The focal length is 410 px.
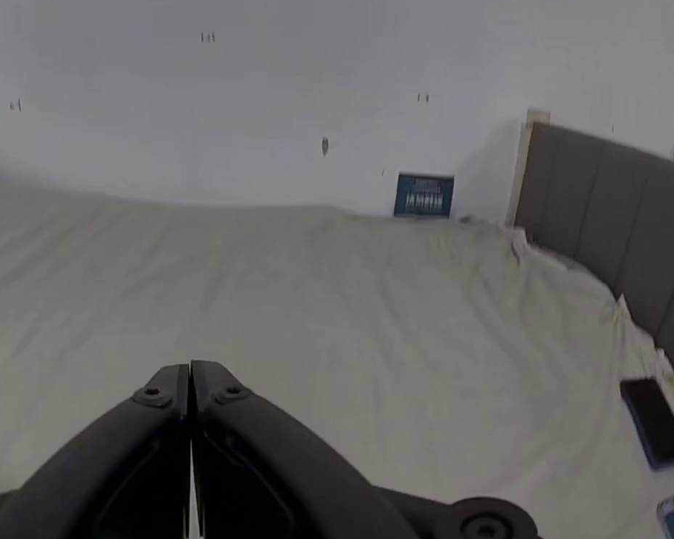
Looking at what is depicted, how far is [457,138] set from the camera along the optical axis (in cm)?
116.3

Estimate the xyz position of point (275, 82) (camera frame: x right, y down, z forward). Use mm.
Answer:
(-148, -503, 1025)

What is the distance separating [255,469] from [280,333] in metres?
0.527

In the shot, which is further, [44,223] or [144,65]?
[144,65]

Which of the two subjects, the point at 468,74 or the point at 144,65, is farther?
the point at 468,74

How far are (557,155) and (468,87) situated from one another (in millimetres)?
327

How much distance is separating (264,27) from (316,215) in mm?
528

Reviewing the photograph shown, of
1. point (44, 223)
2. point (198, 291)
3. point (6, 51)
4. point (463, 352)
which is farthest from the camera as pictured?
point (6, 51)

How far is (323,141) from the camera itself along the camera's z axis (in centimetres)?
111.5

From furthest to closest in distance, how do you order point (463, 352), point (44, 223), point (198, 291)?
1. point (44, 223)
2. point (198, 291)
3. point (463, 352)

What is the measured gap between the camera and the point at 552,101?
45.29 inches

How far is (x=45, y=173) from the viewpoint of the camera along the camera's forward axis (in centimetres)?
103.2

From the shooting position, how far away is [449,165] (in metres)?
1.193

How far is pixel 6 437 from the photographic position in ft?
1.028

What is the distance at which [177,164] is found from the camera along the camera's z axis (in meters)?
1.082

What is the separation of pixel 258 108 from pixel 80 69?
54.8cm

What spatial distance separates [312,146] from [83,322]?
0.799 metres

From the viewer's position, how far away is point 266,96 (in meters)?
1.039

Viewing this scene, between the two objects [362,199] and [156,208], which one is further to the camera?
[362,199]

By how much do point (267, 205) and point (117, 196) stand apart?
1.516 feet

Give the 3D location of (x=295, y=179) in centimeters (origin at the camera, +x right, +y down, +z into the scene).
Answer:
(-11.5, -25.3, 114.9)

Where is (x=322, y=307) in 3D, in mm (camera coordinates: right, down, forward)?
(-22, 61, 671)

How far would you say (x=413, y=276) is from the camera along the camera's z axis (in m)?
0.817
